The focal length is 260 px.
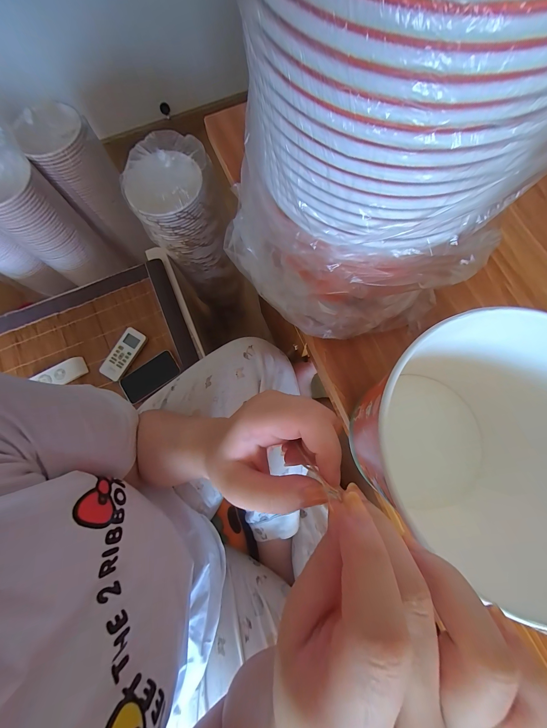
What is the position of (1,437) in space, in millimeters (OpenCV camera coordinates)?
(-199, 54, 191)

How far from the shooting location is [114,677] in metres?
0.21

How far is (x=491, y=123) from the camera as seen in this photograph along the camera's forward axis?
100 millimetres

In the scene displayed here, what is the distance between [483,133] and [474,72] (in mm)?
27

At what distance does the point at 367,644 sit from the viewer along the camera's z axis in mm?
80

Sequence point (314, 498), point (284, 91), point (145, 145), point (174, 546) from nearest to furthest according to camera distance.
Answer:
1. point (284, 91)
2. point (314, 498)
3. point (174, 546)
4. point (145, 145)

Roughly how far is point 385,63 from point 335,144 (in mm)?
32

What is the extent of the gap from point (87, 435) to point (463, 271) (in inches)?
14.30

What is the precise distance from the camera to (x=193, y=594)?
0.35 m

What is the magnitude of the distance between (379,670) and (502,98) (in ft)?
0.62

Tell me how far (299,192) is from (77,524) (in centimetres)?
30.5

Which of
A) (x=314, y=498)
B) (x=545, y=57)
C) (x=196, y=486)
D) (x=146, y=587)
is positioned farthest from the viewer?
(x=196, y=486)

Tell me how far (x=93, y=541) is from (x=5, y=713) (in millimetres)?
92

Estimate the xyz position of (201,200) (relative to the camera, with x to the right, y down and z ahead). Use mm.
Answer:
(-154, -353, 563)

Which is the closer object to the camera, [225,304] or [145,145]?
[145,145]

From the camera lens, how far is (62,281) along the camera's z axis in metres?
0.87

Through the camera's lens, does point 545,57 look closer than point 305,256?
Yes

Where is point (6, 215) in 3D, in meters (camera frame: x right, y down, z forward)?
(-0.652, -0.364, 0.638)

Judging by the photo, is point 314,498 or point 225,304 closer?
point 314,498

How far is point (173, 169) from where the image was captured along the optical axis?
52.9 centimetres

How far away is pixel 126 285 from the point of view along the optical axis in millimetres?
678

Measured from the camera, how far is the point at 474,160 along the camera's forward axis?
0.12m

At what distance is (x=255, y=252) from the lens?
28.2cm
